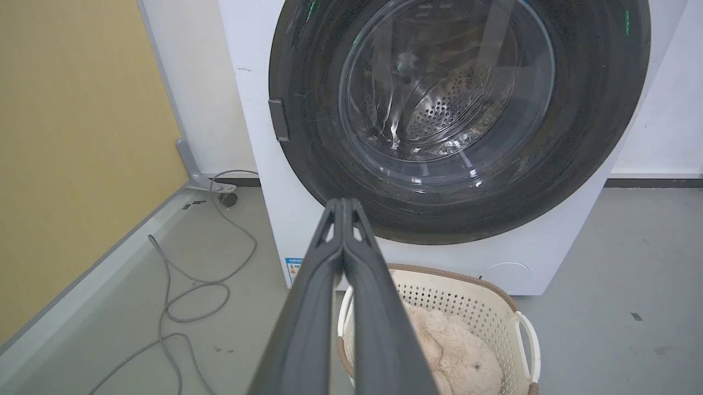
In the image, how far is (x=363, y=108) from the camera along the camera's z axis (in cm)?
44.4

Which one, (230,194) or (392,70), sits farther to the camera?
(230,194)

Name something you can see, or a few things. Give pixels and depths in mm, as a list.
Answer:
- door (598,110): 336 mm
- yellow wall (77,137): 635 mm

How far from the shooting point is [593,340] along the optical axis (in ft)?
1.773

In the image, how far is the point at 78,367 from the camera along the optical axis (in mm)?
541

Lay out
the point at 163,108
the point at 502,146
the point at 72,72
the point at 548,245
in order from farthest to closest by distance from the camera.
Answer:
1. the point at 163,108
2. the point at 72,72
3. the point at 548,245
4. the point at 502,146

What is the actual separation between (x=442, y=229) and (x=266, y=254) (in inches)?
21.70

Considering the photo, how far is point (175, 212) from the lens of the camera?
1.012 metres

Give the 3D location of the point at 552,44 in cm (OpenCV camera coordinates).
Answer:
(26.4, -19.0, 33.6)

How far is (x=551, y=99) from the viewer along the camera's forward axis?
14.56 inches

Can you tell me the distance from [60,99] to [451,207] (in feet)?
2.917

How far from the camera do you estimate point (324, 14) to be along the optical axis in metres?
0.326

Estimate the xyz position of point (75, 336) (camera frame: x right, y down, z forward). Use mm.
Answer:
(-658, 352, 604)

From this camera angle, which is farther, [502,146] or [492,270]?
[492,270]

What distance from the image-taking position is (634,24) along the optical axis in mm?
281

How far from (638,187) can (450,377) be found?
3.781ft

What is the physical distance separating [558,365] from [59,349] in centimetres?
108.9

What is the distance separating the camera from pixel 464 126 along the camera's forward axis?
1.495 ft
